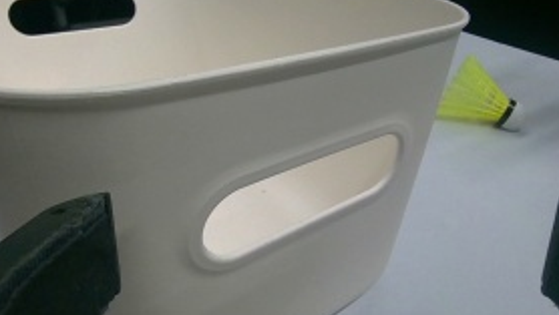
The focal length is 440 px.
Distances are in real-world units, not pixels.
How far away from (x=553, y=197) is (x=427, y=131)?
0.21 meters

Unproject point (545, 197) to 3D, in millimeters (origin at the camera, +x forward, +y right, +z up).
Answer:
(326, 205, -31)

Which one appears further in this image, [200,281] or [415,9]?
[415,9]

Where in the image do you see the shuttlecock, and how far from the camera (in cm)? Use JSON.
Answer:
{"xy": [477, 93], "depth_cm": 40.8}

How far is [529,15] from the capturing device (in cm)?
76.6

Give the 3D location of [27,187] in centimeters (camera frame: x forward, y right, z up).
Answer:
(10.2, -5.8, -0.7)

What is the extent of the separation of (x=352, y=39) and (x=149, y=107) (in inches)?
6.13

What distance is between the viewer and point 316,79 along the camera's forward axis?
0.13 m

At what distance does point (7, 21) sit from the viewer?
0.961ft

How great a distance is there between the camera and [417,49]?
0.495 feet

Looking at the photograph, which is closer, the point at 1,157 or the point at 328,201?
the point at 1,157

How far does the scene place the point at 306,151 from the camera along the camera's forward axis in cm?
14.0

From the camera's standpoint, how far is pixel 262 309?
173 millimetres

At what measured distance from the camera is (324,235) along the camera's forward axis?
173 mm

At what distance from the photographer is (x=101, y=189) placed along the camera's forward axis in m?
0.11

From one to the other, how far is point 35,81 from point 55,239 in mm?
285

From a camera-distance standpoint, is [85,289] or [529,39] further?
[529,39]
